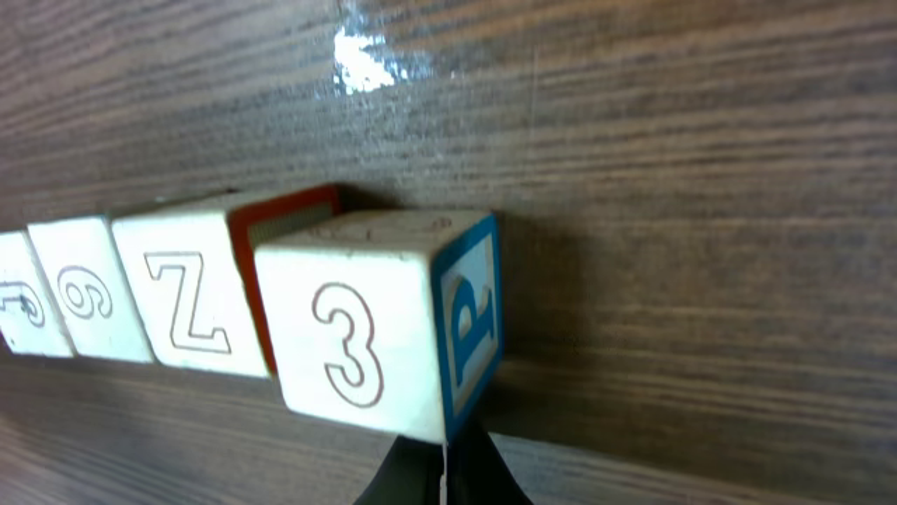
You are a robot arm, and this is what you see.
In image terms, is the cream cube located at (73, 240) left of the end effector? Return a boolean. True
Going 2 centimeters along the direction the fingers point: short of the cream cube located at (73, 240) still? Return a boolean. False
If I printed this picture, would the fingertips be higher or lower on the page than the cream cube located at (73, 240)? Lower
